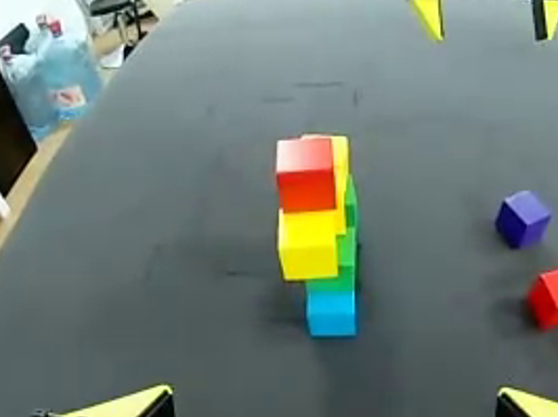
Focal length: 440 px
> Give me the width of the red cube seen at [305, 160], please.
a: 0.029m
b: 0.100m
c: 0.054m
a
> How wide is the yellow cube seen at [305, 235] from the gripper's point of view?
a: 0.030m
b: 0.064m
a
> Give me the range from the camera to the blue cube seen at [328, 306].
a: 0.551m
b: 0.135m
c: 0.272m
c
> Of the purple cube seen at [525, 218] and the yellow cube seen at [305, 235], which one is farther from the camera?
a: the yellow cube
b: the purple cube
b
